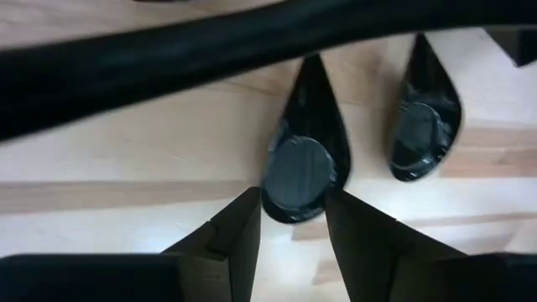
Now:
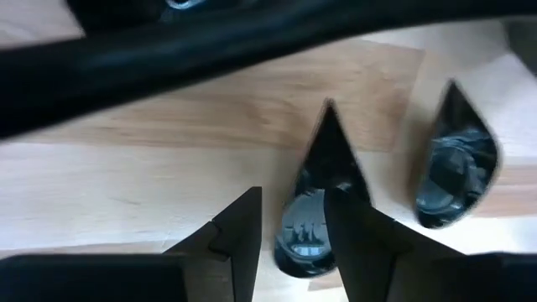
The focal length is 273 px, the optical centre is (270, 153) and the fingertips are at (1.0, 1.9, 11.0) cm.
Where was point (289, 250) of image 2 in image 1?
[274, 196]
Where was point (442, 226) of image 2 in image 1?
[413, 180]
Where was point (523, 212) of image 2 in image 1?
[483, 174]
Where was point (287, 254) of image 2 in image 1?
[272, 200]
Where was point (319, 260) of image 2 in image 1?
[302, 204]
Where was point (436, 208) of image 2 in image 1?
[408, 163]
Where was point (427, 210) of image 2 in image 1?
[400, 165]
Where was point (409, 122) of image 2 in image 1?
[384, 78]
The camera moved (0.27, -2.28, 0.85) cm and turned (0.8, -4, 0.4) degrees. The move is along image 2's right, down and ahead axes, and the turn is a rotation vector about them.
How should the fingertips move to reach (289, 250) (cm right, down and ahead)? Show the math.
Same point in image 1: (274, 196)
Lens distortion: small
With the camera's turn undone = (274, 196) rotated by (-0.8, 4, -0.4) degrees = (293, 200)
Parallax in y = 200 − 250 = -50 px
Pixels from centre = 200 − 153 = 47 px
Depth = (focal length × move down − pixels from centre × move ahead) / parallax = (273 × (-2.28) − 47 × 0.85) / (-50) = (-622.44 − 39.95) / (-50) = -662.39 / (-50) = 13.2 cm
Right of the camera = (x − centre x) × depth / focal length = (289 − 270) × 13.2 / 273 = 0.9 cm
Down from the camera = (y − centre y) × depth / focal length = (250 − 153) × 13.2 / 273 = 4.7 cm
Offset = (right, down, depth) − fingertips = (0.9, 4.7, 13.2) − (1.0, 1.9, 11.0) = (-0.1, 2.8, 2.2) cm
Between the fingers? no
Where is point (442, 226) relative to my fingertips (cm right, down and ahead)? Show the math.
Same point in image 1: (413, 180)
Lens distortion: small
With the camera's turn undone = (413, 180) rotated by (-0.8, 4, -0.4) degrees = (439, 184)
Parallax in y = 184 − 226 = -42 px
Pixels from centre = 184 − 153 = 31 px
Depth = (focal length × move down − pixels from centre × move ahead) / parallax = (273 × (-2.28) − 31 × 0.85) / (-42) = (-622.44 − 26.35) / (-42) = -648.79 / (-42) = 15.4 cm
Right of the camera ≈ 9.9 cm
Down from the camera ≈ 4.2 cm
Offset = (right, down, depth) − fingertips = (9.9, 4.2, 15.4) − (1.0, 1.9, 11.0) = (8.9, 2.3, 4.4) cm
Between the fingers? no
